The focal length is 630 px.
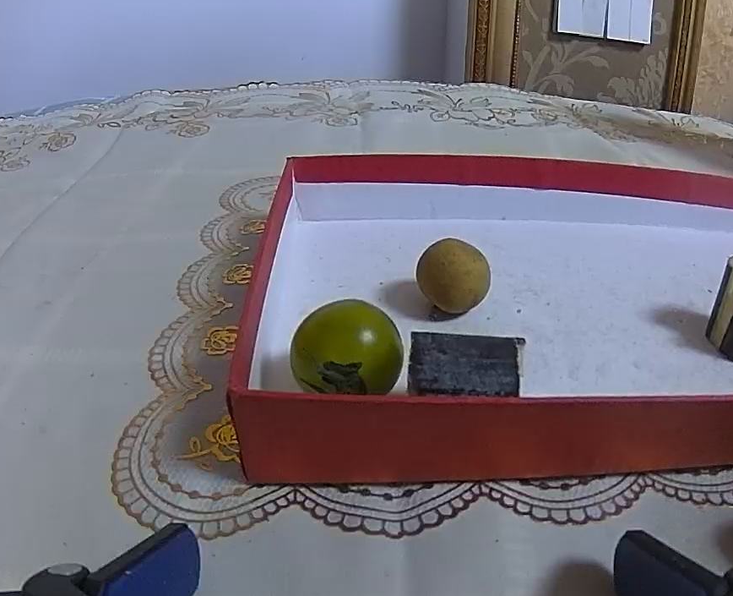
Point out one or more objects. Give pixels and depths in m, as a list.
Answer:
- red box [595, 432]: 0.155 m

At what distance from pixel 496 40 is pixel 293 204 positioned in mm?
652

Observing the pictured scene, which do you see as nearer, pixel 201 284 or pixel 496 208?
pixel 201 284

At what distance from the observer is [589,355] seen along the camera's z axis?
21.8 centimetres

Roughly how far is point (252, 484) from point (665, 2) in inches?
38.98

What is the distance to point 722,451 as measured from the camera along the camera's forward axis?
162 mm

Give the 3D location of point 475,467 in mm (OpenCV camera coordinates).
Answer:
(29, 45, 162)

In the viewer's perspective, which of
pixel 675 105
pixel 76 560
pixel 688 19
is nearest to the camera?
pixel 76 560

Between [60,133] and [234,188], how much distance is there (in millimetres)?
256

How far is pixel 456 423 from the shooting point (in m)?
0.15

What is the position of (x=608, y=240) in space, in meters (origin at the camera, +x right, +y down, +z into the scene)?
(0.122, -0.031, 0.303)

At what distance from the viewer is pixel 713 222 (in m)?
0.32

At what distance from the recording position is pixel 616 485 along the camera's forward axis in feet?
0.55

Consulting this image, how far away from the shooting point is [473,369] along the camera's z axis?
160 mm

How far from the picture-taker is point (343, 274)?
0.27 metres

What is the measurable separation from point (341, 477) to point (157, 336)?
107 millimetres

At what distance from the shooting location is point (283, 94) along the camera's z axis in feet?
1.95

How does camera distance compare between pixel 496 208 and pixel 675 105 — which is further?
pixel 675 105
